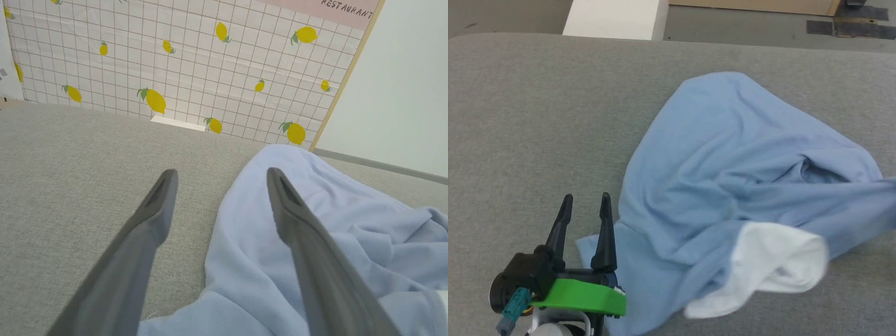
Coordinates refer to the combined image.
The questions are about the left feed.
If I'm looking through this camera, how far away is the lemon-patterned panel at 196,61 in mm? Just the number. 807
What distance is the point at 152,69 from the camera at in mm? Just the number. 828
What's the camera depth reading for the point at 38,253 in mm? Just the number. 176
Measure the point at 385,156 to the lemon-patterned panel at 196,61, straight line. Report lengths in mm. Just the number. 1076
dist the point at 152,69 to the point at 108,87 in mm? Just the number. 207
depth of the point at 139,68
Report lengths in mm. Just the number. 827
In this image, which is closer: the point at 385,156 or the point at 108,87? point at 108,87
